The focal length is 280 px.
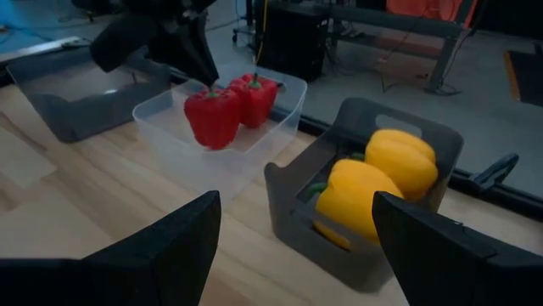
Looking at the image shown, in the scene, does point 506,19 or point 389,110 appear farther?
point 506,19

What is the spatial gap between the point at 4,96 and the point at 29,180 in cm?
26.9

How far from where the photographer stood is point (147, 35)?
0.266m

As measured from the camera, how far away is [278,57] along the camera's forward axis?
2453mm

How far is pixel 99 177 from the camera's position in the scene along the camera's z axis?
0.343 meters

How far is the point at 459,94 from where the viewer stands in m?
2.266

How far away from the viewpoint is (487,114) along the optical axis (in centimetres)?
203.5

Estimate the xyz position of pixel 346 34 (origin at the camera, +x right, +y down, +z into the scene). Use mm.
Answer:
(725, -1212, 2769)

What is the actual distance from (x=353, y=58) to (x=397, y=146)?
110.77 inches

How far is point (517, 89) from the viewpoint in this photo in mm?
2363

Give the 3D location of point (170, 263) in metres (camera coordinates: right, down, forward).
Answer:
(-0.025, 0.026, 0.065)

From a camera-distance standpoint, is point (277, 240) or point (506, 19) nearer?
point (277, 240)

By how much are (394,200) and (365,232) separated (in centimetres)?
14.3

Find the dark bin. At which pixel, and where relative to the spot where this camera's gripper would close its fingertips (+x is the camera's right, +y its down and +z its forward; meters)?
(284, 200), offset (-0.002, 0.020, 0.125)

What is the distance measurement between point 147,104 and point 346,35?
2.818 meters

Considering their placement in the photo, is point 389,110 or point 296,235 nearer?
point 296,235

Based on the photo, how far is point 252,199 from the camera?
325 millimetres

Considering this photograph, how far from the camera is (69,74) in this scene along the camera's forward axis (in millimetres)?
473

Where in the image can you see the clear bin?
[280, 127]
